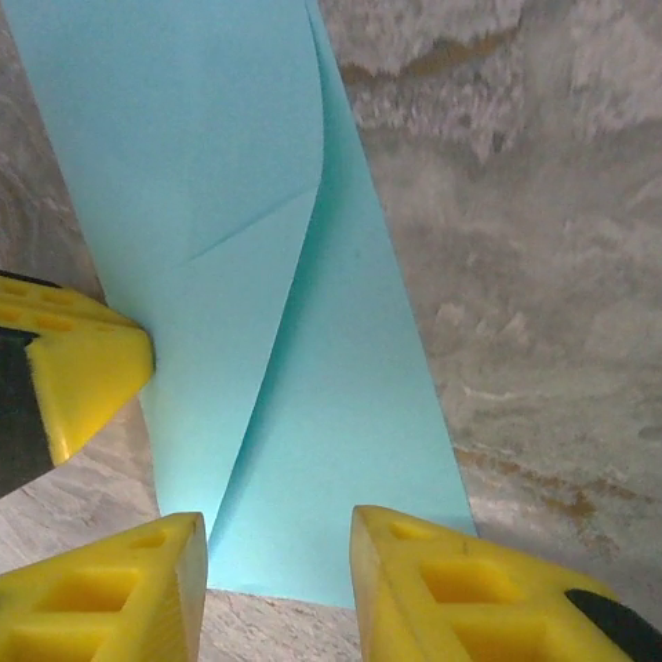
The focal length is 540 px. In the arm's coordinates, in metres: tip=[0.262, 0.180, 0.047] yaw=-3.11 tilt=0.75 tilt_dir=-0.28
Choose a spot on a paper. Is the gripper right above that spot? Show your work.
Paper: pixel (199, 124)
Where the gripper would land: (380, 464)
Error right in the image ~ -0.050 m
Error up in the image ~ 0.076 m
Image right, in the arm's axes = (cos(yaw), sin(yaw)) = (cos(-3.11), sin(-3.11)) = (-1.000, -0.032)
Image up, in the arm's axes = (-sin(yaw), cos(yaw)) = (0.032, -1.000)
Move = error right * image right + error up * image up = -0.050 * (-1.000, -0.032) + 0.076 * (0.032, -1.000) = (0.052, -0.074) m
New position = tip + move = (0.262, 0.180) + (0.052, -0.074) = (0.314, 0.106) m
Length of the move = sqrt(0.052**2 + (-0.074)**2) = 0.090 m
Lined up (within 0.02 m)? 0.090 >= 0.02, so no
